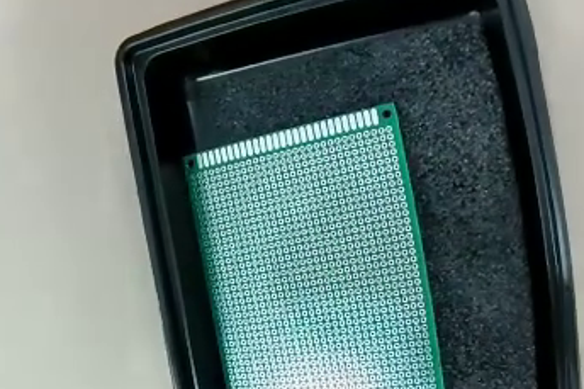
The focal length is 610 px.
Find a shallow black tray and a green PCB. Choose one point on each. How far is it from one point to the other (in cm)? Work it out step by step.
Shallow black tray: at (150, 80), depth ≈ 21.1 cm
Green PCB: at (326, 291), depth ≈ 21.0 cm
Gap across the image ≈ 9.8 cm
Depth gap = 21.1 - 21.0 = 0.1 cm
Straight-line distance = sqrt(gap across the image^2 + depth gap^2) = sqrt(9.8^2 + 0.1^2) = 9.8 cm
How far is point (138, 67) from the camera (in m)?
0.209
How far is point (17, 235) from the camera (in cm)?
27.2
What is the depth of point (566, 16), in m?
0.172
